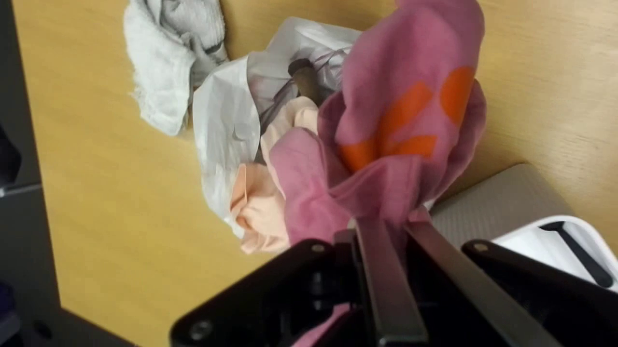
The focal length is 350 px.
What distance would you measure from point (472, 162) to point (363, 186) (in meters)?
0.35

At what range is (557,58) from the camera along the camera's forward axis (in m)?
0.37

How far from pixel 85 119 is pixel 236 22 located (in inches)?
14.50

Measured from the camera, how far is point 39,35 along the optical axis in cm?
60.0

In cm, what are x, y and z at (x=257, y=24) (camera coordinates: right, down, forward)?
(-6.9, -19.9, 46.4)

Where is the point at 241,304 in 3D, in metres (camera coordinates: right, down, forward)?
(-0.017, 0.032, 0.089)

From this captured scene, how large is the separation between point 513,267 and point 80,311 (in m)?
1.10

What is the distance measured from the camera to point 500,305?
0.09 m

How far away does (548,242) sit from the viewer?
435 mm

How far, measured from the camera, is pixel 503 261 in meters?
0.11

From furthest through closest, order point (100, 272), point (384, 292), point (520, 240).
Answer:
1. point (100, 272)
2. point (520, 240)
3. point (384, 292)

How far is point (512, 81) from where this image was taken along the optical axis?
39.0 centimetres

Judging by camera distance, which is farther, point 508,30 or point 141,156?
point 141,156

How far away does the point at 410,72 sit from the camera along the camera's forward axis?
0.481ft

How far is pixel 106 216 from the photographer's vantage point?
28.98 inches

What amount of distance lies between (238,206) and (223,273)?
0.27 m

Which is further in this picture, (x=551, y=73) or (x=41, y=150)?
(x=41, y=150)

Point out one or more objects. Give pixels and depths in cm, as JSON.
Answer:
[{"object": "cloth", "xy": [410, 72], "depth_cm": 14.7}]
